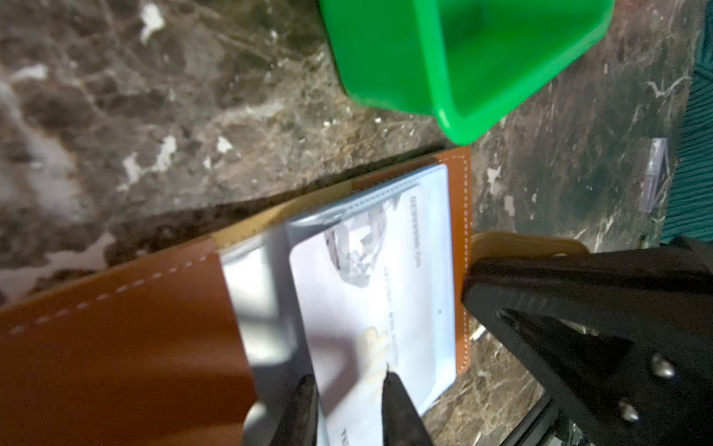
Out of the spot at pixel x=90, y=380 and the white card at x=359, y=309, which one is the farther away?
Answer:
the white card at x=359, y=309
